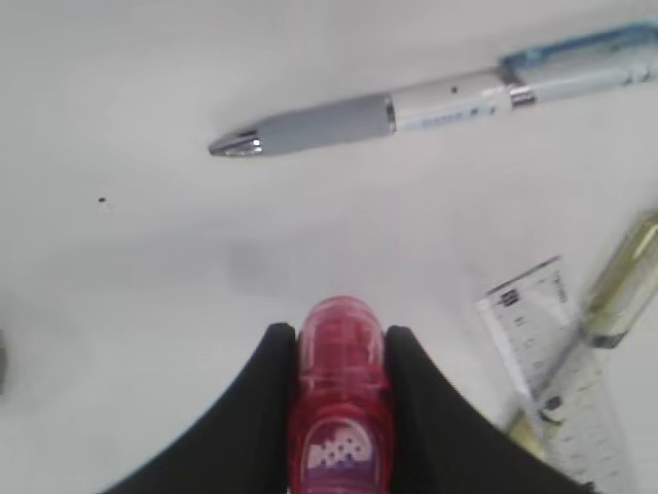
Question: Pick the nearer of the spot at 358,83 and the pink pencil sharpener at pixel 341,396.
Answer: The pink pencil sharpener at pixel 341,396, I think.

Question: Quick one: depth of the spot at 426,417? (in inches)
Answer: Looks like 3.2 in.

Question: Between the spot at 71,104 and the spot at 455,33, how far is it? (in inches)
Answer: Best guess: 4.6 in.

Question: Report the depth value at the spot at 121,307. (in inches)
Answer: 7.0 in or so.

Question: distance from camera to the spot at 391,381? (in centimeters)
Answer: Roughly 10.1 cm.

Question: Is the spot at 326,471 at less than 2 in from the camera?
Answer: no

